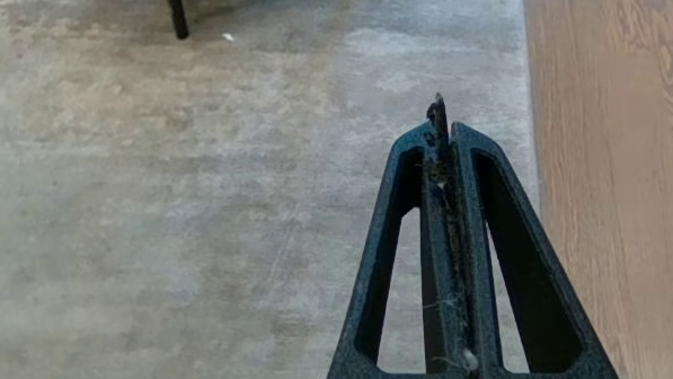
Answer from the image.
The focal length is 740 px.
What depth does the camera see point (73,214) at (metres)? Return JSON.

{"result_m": 1.39}

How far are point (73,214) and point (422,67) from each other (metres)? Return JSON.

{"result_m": 0.75}

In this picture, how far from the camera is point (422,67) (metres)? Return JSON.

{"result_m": 1.52}

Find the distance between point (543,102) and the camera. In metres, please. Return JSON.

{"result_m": 1.44}

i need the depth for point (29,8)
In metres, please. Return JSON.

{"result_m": 1.72}

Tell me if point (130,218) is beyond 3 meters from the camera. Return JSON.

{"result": false}

